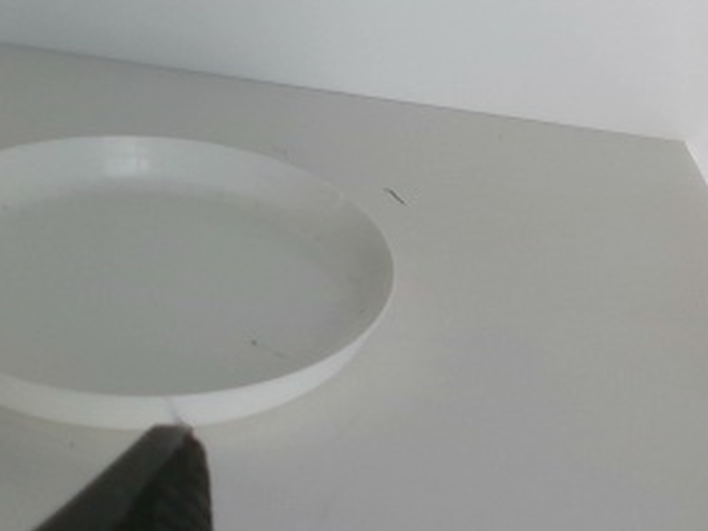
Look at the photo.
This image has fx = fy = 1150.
Measured from the camera, the white bowl at [130, 278] is 452 mm away.
Measured from the camera, the spot at pixel [52, 115] is 575 mm away.
Measured from the camera, the spot at pixel [166, 458] is 105 mm away.
